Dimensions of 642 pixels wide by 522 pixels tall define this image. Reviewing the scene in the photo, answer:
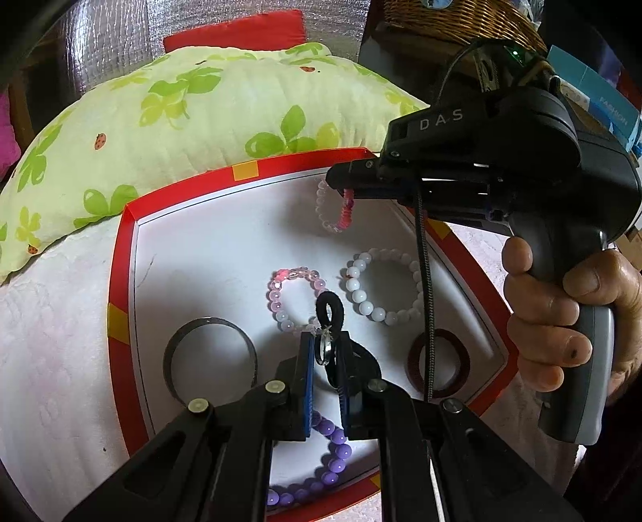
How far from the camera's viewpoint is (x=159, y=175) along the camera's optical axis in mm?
200

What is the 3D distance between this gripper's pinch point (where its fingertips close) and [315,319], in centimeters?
2.8

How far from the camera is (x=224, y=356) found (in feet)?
0.450

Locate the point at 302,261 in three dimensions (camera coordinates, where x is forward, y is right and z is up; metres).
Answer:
(0.183, -0.014, 0.011)

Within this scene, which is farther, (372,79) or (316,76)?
(372,79)

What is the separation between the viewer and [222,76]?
0.643 feet

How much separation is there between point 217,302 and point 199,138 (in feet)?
0.569

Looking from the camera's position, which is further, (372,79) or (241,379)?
(372,79)

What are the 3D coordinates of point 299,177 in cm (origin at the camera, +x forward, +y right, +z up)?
(24.4, -2.2, 10.3)

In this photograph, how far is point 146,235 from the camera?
0.598 ft

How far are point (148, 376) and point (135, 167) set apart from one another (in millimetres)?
201

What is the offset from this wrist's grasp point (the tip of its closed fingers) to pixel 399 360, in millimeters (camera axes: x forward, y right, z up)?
(18, 51, -20)

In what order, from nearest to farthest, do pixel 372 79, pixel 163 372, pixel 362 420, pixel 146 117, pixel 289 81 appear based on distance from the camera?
1. pixel 362 420
2. pixel 163 372
3. pixel 146 117
4. pixel 289 81
5. pixel 372 79

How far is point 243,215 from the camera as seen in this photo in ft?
0.670

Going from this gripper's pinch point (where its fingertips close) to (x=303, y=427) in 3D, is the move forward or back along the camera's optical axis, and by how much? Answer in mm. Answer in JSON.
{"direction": "back", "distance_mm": 68}

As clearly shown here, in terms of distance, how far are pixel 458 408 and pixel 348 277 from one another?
0.125m

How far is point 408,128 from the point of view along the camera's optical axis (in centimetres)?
8.8

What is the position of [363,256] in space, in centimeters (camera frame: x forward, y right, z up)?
(18.6, 3.3, 1.4)

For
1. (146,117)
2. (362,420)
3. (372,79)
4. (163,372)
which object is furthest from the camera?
(372,79)

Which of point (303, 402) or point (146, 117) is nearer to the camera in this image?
point (303, 402)

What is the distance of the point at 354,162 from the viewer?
0.140m

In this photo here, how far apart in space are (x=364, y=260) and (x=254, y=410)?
0.471 feet

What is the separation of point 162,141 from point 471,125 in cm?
26.1

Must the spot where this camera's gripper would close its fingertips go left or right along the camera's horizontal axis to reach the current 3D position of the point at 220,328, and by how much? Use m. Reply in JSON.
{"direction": "left", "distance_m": 0.064}

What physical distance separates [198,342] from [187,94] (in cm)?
25.4

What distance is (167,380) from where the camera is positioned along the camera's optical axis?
12.0cm

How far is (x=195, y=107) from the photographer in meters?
0.188
